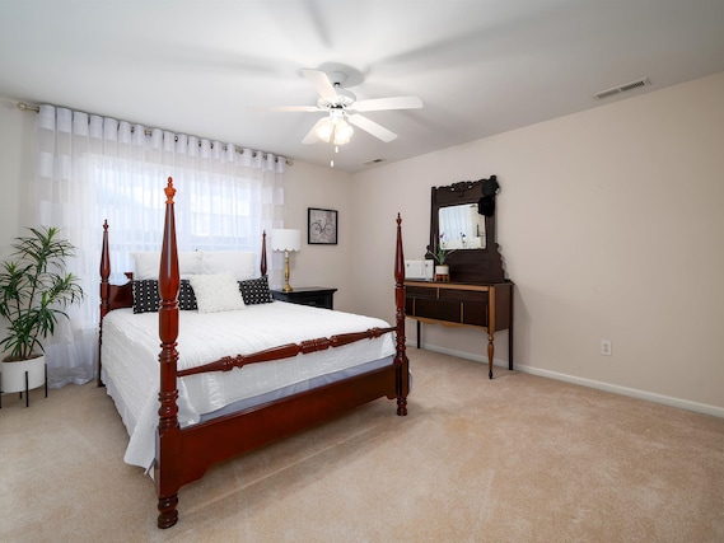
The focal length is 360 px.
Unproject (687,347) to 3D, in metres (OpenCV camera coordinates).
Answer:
(2.48, 0.58, 2.70)

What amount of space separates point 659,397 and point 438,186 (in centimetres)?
291

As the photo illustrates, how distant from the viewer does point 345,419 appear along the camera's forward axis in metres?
2.57

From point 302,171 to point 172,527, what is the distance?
4162 mm

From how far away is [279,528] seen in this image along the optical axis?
152cm

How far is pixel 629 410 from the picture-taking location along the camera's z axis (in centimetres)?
270

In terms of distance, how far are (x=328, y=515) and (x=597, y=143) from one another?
3.47 metres

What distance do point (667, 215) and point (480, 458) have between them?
2.39 meters

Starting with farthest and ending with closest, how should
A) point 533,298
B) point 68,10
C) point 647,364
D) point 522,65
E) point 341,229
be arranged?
1. point 341,229
2. point 533,298
3. point 647,364
4. point 522,65
5. point 68,10

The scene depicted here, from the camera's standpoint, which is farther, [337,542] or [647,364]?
[647,364]

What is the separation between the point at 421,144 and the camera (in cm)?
409

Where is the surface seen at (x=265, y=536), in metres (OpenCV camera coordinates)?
(-0.40, 1.09, 1.48)

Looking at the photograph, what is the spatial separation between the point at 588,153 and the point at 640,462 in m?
2.47

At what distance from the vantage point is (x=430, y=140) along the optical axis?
3.95 meters

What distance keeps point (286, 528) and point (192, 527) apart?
403mm

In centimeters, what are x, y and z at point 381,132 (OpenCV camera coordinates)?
(15, -106, 275)

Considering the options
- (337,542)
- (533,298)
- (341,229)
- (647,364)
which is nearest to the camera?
(337,542)

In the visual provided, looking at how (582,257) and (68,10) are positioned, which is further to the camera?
(582,257)

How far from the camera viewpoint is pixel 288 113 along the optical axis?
10.6ft

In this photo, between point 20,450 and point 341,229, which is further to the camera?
point 341,229

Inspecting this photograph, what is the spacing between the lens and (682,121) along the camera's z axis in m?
2.69

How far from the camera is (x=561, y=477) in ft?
6.12

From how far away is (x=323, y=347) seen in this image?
2165mm
